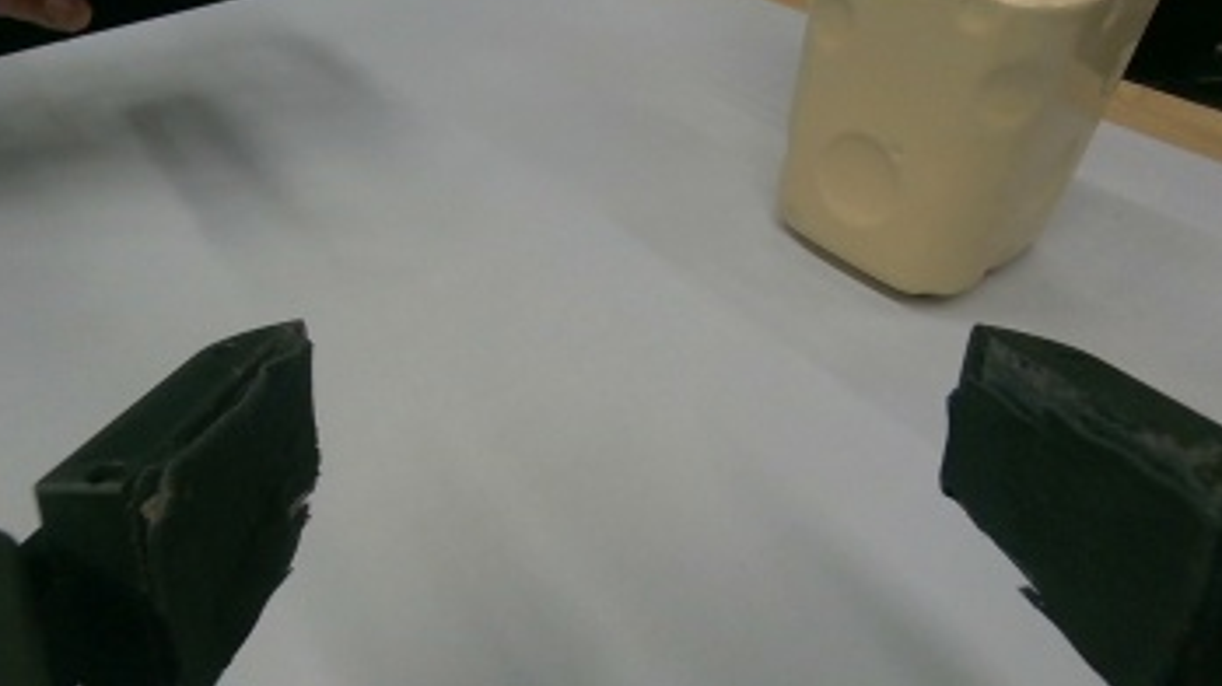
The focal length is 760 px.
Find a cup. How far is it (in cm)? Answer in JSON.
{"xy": [964, 68], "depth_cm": 21.4}
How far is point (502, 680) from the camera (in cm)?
18.3
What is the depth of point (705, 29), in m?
0.454
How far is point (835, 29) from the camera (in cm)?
24.2
